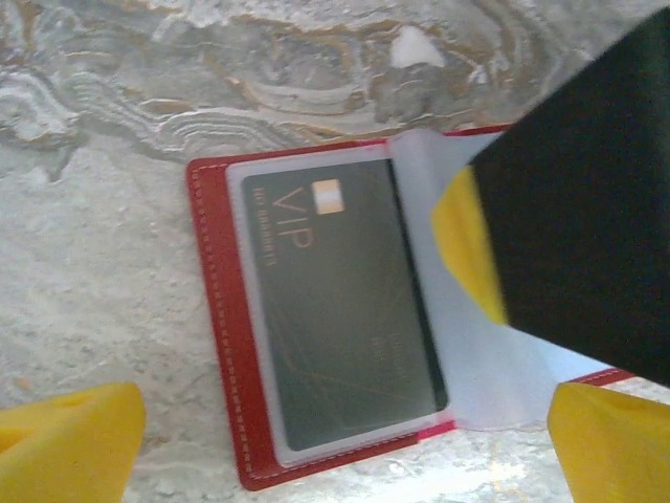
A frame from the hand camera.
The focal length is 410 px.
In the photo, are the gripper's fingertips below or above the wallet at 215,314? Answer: The gripper's fingertips appear below the wallet at 215,314 in the photo.
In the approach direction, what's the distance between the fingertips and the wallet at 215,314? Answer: Roughly 0.039 meters.
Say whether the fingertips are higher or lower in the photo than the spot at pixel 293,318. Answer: In the photo, the fingertips appear lower than the spot at pixel 293,318.
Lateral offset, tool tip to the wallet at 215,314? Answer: Looks like 0.041 meters left.
